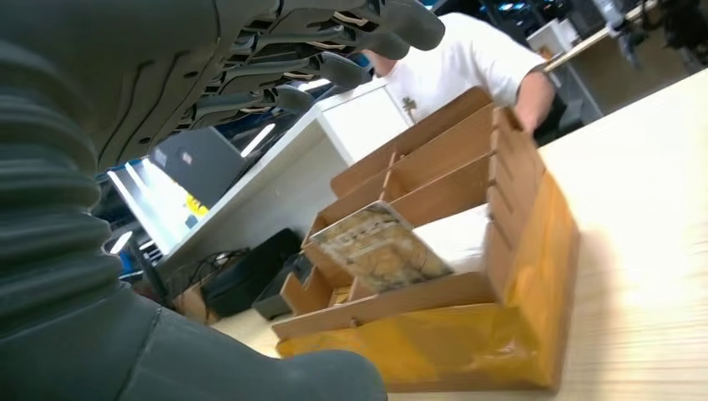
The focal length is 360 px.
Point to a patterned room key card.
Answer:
(379, 251)

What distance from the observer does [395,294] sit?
19.1cm
